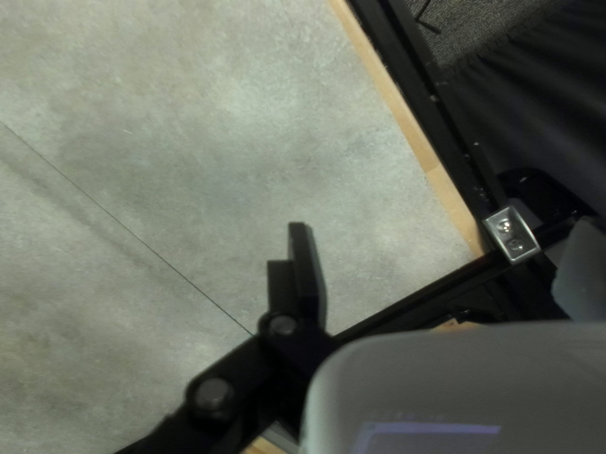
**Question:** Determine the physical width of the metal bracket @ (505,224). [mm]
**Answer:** 20 millimetres.

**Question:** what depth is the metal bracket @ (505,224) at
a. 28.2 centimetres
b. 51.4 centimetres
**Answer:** a

